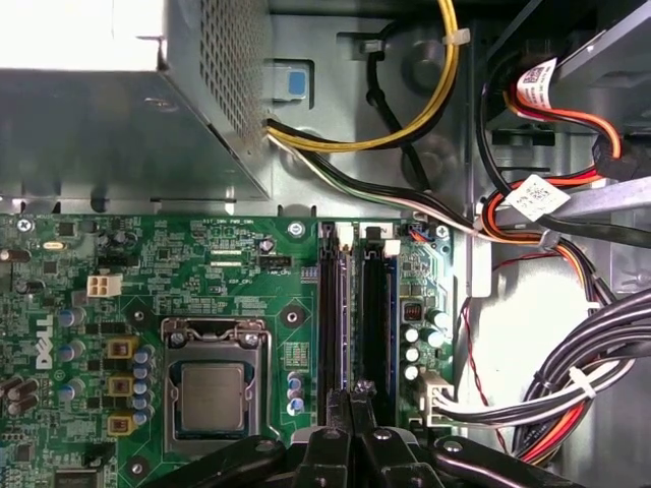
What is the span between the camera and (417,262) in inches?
7.93

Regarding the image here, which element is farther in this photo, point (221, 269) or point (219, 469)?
point (221, 269)

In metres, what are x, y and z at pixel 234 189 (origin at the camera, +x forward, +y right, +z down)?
(0.171, -0.038, -0.025)

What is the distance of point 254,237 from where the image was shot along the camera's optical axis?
0.200 metres

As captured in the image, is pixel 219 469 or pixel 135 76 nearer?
pixel 135 76

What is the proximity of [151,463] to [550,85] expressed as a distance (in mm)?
243

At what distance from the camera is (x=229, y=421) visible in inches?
7.57

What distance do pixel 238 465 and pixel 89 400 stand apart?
0.481 ft

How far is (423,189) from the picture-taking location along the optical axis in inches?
8.26

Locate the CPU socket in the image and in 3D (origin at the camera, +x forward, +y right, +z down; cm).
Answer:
(215, 390), at (19.2, -5.2, 6.8)

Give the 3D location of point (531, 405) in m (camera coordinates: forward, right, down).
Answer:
(0.153, 0.079, 0.060)

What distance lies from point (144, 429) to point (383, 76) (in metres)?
0.217

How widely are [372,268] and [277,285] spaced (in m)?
0.048

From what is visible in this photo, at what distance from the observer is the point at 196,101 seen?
0.076 meters

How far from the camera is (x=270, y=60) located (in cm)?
18.9

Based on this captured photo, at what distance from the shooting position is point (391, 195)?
19.8 cm

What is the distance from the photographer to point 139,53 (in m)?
0.058

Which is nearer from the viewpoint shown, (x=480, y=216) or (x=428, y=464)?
(x=428, y=464)
